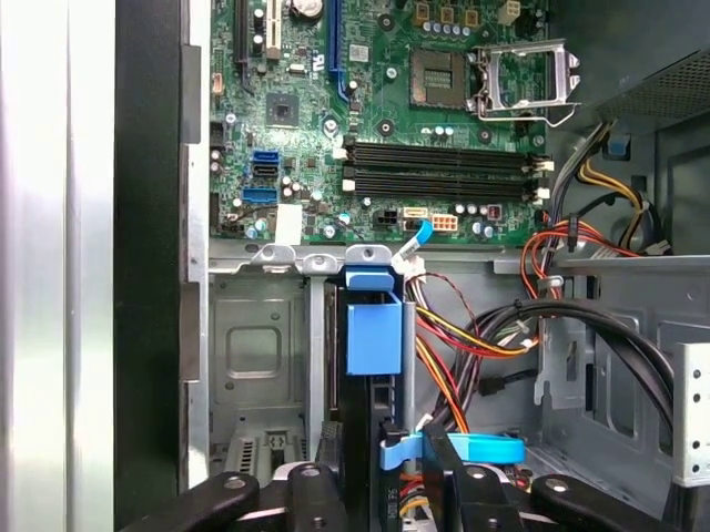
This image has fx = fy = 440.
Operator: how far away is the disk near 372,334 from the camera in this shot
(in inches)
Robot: 6.4
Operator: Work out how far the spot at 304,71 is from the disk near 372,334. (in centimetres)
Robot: 21.1
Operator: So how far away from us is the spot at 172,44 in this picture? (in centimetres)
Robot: 13.3
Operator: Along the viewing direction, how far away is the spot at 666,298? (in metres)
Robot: 0.227
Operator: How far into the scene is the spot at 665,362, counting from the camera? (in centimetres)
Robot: 21.8
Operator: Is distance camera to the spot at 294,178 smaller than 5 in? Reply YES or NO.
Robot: NO
